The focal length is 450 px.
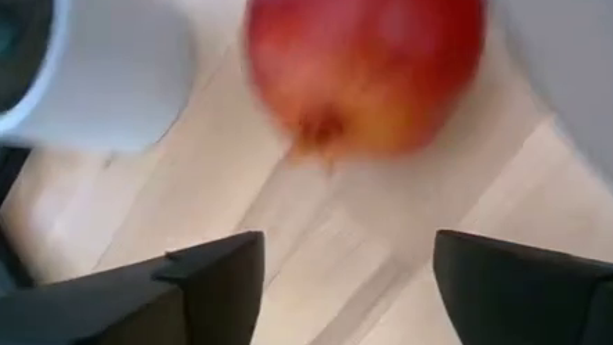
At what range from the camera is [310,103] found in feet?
0.461

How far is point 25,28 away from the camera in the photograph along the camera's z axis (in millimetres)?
184

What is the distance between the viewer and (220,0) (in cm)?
24.6

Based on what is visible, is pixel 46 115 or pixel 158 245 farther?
pixel 158 245

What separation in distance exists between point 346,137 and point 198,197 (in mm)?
117

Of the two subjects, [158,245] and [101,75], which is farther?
[158,245]

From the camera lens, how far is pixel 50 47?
0.563 feet

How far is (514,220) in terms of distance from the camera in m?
0.166

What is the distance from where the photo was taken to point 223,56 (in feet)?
0.789

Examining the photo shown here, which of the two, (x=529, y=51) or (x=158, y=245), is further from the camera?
(x=158, y=245)

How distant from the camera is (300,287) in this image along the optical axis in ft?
0.662

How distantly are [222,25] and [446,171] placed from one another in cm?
14.4

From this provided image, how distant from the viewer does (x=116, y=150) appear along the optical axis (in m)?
0.244

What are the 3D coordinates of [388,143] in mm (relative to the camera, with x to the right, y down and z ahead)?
(27, -10, 150)

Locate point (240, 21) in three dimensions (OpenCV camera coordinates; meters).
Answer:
(-0.035, -0.080, 0.238)

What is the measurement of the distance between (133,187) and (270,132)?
0.314 feet

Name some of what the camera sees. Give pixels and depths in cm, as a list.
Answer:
- apple (364,38): 13.1 cm
- white plant pot (67,51): 17.4 cm

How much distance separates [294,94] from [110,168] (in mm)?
174
